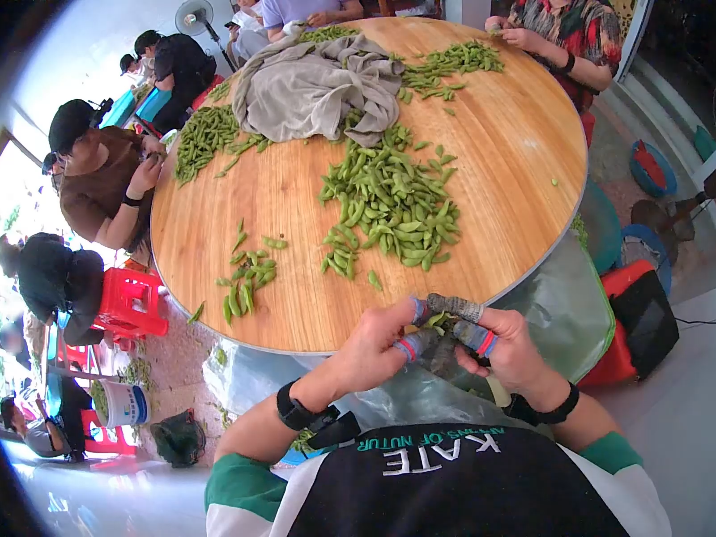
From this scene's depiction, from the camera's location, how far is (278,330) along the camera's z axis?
0.388m

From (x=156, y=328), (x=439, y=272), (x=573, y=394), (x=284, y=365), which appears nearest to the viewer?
(x=573, y=394)

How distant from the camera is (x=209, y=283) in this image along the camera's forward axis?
17.54 inches

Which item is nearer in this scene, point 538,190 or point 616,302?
point 538,190

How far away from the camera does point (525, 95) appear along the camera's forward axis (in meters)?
0.434

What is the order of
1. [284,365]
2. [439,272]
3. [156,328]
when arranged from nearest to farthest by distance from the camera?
[439,272], [284,365], [156,328]

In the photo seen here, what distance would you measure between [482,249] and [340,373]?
256mm

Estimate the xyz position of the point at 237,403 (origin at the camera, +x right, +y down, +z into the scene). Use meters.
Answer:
(-0.207, 0.220, 0.387)

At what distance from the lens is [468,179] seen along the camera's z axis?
15.65 inches

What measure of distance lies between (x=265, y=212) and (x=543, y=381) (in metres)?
0.487

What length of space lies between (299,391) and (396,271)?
0.669ft

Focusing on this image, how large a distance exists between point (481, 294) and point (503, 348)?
12.4 centimetres

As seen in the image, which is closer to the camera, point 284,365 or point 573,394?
point 573,394

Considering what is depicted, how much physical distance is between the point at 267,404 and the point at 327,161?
402 millimetres

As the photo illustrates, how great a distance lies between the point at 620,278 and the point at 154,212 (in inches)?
49.54

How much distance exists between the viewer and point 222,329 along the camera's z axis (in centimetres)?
41.0

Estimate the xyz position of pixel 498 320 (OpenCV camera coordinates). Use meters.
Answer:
(0.141, 0.052, 0.247)

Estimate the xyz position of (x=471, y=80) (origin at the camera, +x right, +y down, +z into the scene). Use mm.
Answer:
(242, -436, 479)

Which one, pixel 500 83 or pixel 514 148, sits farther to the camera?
pixel 500 83

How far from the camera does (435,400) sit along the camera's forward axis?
0.339 meters

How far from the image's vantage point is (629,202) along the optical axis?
82.8cm

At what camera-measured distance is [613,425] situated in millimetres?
190

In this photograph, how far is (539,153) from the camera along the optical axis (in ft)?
1.260
